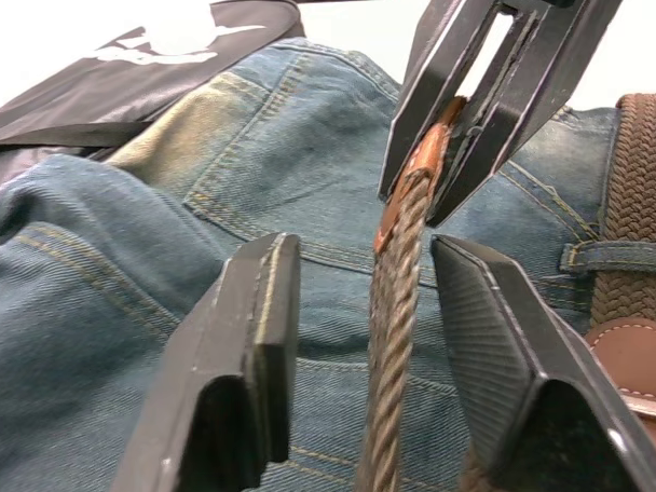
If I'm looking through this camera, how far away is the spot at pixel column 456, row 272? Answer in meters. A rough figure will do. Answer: 0.08 m.
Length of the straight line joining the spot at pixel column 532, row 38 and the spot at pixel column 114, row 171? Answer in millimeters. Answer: 142 mm.
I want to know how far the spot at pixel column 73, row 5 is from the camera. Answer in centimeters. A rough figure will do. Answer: 48 cm.
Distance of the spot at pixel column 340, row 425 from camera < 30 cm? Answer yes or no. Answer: Yes.
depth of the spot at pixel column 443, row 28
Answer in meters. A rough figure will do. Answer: 0.10 m.
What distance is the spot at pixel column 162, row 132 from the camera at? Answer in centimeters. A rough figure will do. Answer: 20 cm.
